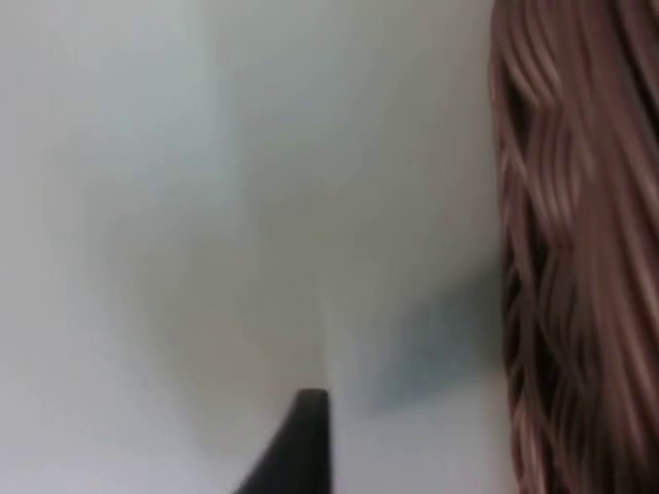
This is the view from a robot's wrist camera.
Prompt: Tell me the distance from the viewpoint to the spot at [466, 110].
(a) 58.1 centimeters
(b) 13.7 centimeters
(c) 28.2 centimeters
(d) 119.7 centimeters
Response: (b) 13.7 centimeters

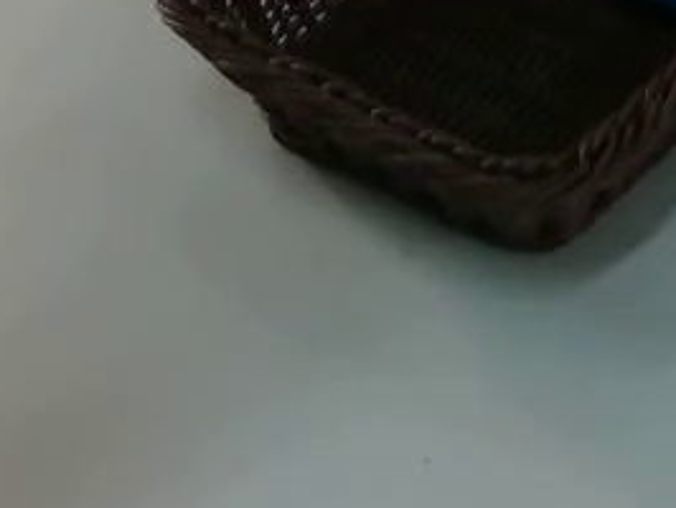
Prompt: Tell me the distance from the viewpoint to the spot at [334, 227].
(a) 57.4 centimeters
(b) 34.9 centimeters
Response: (a) 57.4 centimeters

